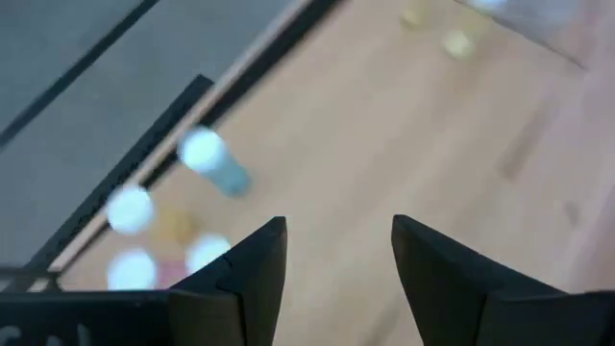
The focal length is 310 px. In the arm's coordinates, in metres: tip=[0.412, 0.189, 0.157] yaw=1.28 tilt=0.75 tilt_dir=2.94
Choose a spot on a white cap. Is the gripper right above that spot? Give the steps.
White cap: pixel (133, 270)
Spot straight below the gripper: (339, 268)
Gap right in the image ≈ -0.108 m
Gap up in the image ≈ -0.007 m
Image right, in the arm's axes = (cos(yaw), sin(yaw)) = (cos(1.28), sin(1.28)) = (0.287, 0.958)
Image up, in the arm's axes = (-sin(yaw), cos(yaw)) = (-0.958, 0.287)
Move = gap right × image right + gap up × image up = -0.108 × (0.287, 0.958) + (-0.007) × (-0.958, 0.287) = (-0.024, -0.105) m
Goal = tip + move = (0.412, 0.189) + (-0.024, -0.105) = (0.388, 0.084) m
Length of the move = √((-0.024)² + (-0.105)²) = 0.108 m
Lined up (within 0.02 m)? 0.108 ≥ 0.02, so no
